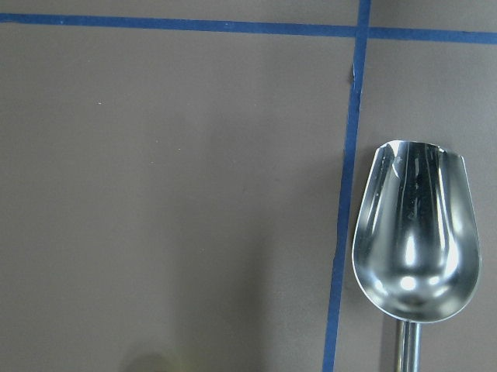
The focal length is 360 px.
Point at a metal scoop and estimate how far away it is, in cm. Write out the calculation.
Location: (416, 251)
Endpoints: (352, 256), (479, 256)
Size in the image = 479 - 352 = 127 px
Physical size ≈ 10.0 cm
Depth = focal length × physical size / size in the image = 360 × 10.0 / 127 = 28.3 cm
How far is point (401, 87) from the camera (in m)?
0.315
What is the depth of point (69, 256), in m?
0.355
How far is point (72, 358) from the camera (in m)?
0.358
